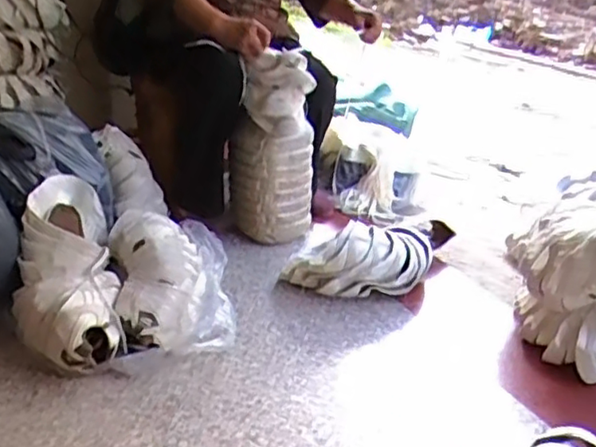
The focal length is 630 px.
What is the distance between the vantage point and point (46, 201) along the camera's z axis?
4.230 ft

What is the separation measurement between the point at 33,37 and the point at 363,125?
1.06 m

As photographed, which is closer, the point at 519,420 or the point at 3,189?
the point at 519,420

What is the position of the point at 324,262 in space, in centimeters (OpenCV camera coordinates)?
(5.8, 8.5, 138.4)

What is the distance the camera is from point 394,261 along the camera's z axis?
4.612ft

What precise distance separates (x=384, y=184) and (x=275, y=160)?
55.7cm

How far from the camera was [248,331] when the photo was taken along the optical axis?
1.29m

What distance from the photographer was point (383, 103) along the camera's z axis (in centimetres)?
243.4

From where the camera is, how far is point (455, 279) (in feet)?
5.23

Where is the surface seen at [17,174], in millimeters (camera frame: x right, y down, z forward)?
(-572, -101, 1301)

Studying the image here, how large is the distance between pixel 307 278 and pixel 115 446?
0.57 meters

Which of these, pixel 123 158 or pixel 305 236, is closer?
pixel 123 158

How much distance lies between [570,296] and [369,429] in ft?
1.55

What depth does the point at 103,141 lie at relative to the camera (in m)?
1.54

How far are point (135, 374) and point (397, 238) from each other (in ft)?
2.12

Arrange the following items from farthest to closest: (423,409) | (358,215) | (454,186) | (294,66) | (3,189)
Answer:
(454,186) → (358,215) → (294,66) → (3,189) → (423,409)

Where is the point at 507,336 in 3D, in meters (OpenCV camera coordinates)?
(0.477, 0.258, 1.442)

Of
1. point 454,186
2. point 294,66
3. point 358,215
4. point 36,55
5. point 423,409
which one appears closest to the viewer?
point 423,409

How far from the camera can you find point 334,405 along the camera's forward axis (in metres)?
1.11

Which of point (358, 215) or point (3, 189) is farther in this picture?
point (358, 215)

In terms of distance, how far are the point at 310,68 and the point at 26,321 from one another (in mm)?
811

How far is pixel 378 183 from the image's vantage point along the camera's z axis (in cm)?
192.8

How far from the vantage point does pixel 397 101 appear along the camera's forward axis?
254.8cm
